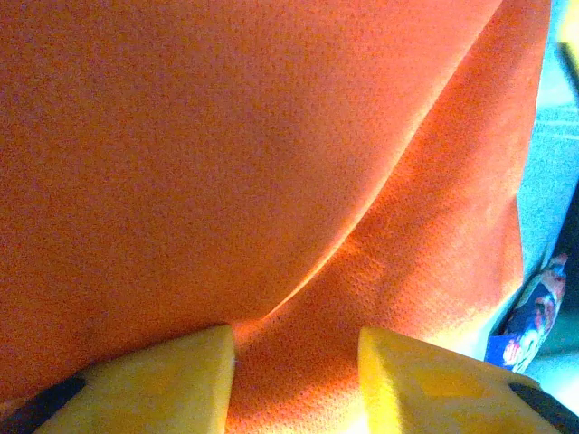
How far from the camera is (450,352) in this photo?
0.07 metres

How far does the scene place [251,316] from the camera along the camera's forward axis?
0.321 feet

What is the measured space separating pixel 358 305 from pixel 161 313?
59 millimetres

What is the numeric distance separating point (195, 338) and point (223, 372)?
0.033 ft

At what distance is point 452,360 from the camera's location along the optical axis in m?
0.07

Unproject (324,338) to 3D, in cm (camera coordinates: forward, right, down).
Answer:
(10.5, 1.0, 3.7)

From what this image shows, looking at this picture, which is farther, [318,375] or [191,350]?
[318,375]

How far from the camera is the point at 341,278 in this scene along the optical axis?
11.1 centimetres

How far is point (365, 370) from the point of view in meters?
0.08

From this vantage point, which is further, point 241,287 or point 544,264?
point 544,264

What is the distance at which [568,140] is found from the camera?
347 mm

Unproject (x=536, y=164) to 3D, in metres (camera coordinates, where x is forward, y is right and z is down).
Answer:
(0.295, 0.210, -0.044)

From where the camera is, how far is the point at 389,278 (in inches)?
4.47

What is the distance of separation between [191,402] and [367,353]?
0.135 ft

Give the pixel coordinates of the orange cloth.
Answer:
(272, 163)

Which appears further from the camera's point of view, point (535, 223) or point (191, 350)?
point (535, 223)

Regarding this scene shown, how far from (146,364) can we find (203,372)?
0.48 inches

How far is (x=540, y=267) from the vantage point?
0.44m
